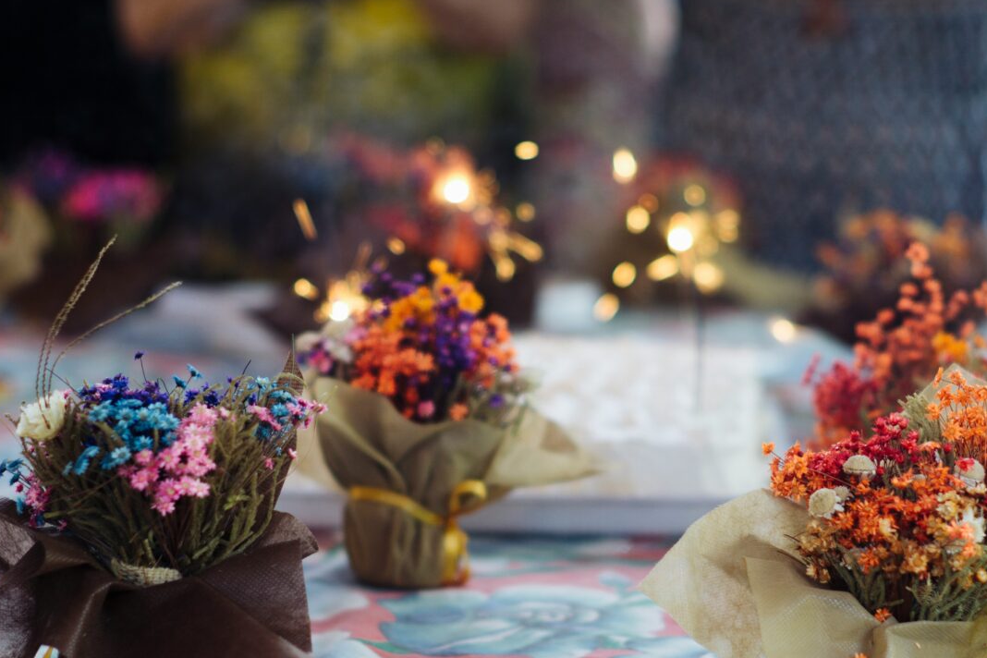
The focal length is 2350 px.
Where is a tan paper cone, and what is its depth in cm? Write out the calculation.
Location: (423, 473)
Endpoints: (305, 465), (586, 453)
Size in the image = √((586 − 305)² + (465 − 453)²) = 281 px
Physical size ≈ 14.4 cm
Distance = focal length × physical size ÷ size in the image = 2350 × 14.4 ÷ 281 = 120.4 cm
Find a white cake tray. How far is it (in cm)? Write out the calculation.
Location: (530, 511)
Endpoints: (277, 503), (721, 503)
Size in the image = 721 − 277 = 444 px
Physical size ≈ 25.4 cm
Distance = focal length × physical size ÷ size in the image = 2350 × 25.4 ÷ 444 = 134.4 cm
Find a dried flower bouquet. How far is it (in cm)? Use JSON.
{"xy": [902, 564], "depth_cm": 99.1}
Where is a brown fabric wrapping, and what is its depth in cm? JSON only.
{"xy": [112, 608], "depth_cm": 98.4}
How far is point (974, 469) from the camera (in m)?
0.992
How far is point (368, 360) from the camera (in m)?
1.200
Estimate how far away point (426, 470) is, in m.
1.196
